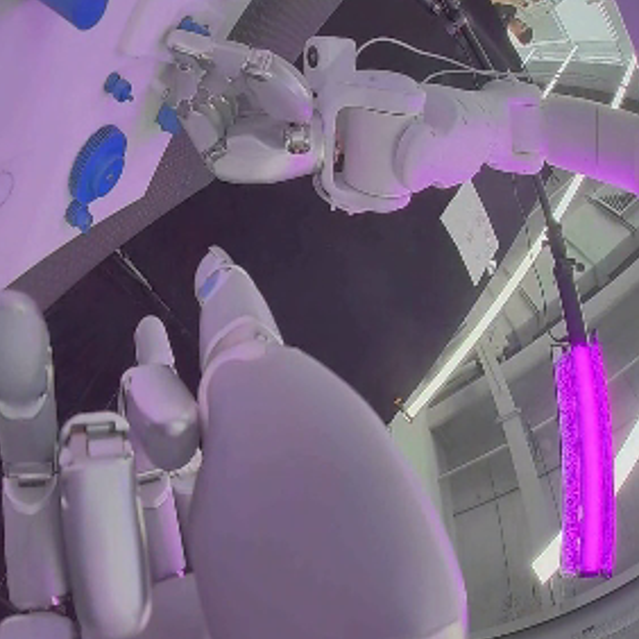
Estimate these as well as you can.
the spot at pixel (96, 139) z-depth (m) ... 0.185
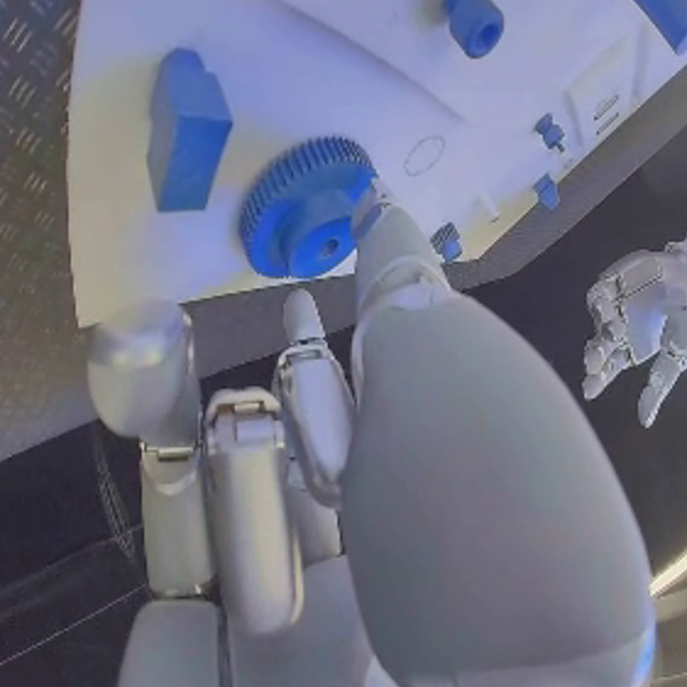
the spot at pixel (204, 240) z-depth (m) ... 0.123
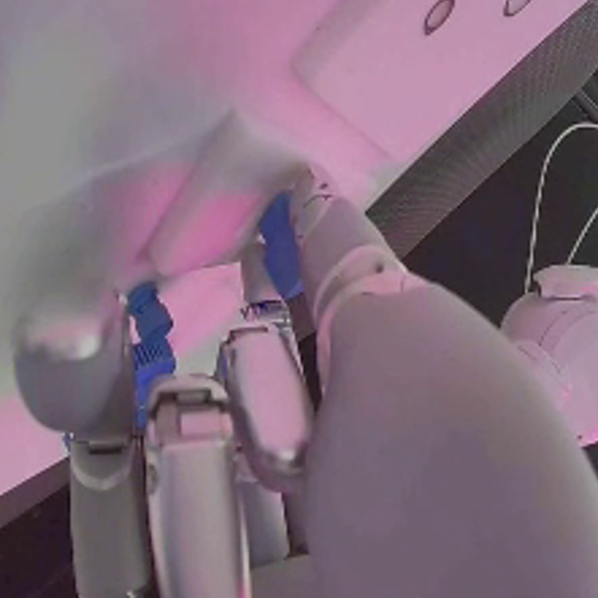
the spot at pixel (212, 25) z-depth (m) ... 0.068
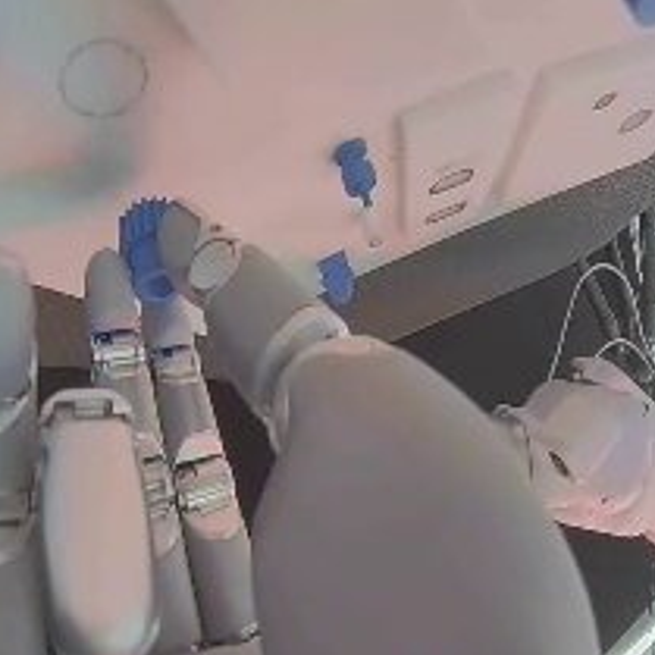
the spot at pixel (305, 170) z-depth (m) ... 0.177
